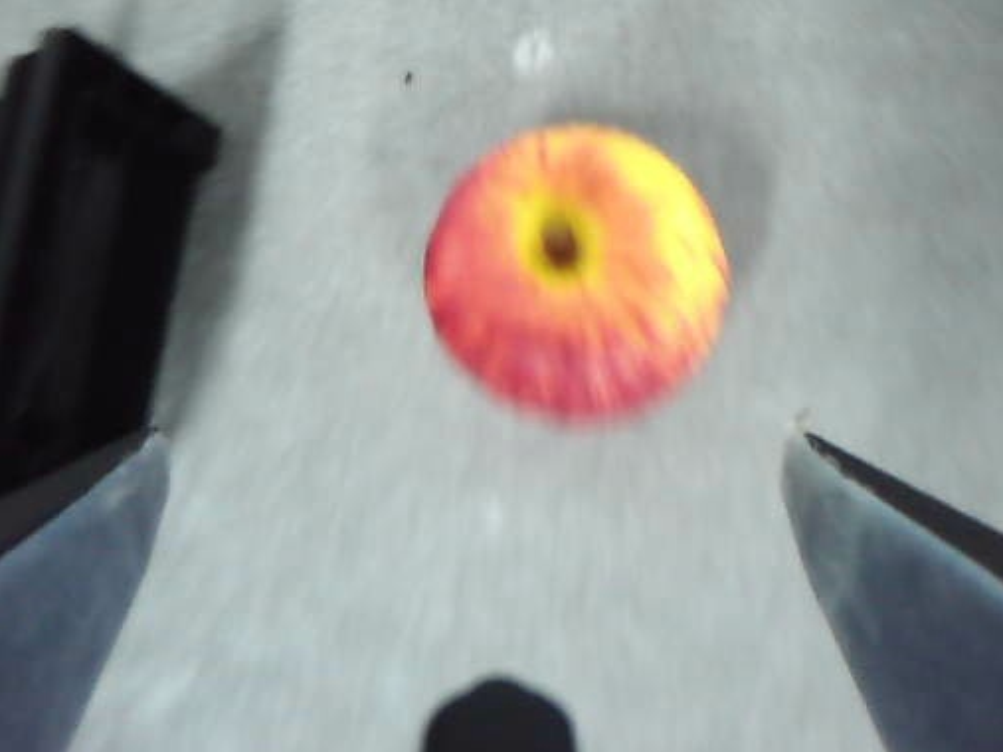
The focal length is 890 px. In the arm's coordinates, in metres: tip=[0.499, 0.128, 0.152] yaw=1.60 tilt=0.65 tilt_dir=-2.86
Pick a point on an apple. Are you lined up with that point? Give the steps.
Apple: pixel (574, 272)
Where the gripper would land if it went straight down: (564, 479)
Offset right in the image ~ 0.008 m
Offset up in the image ~ 0.045 m
Image right, in the arm's axes = (cos(yaw), sin(yaw)) = (cos(1.60), sin(1.60)) = (-0.029, 1.000)
Image up, in the arm's axes = (-sin(yaw), cos(yaw)) = (-1.000, -0.029)
Move = offset right * image right + offset up * image up = 0.008 * (-0.029, 1.000) + 0.045 * (-1.000, -0.029) = (-0.045, 0.007) m
Target = tip + move = (0.499, 0.128) + (-0.045, 0.007) = (0.454, 0.135) m
Distance to move = sqrt((-0.045)**2 + 0.007**2) = 0.046 m
Lined up (within 0.02 m)? 0.046 >= 0.02, so no
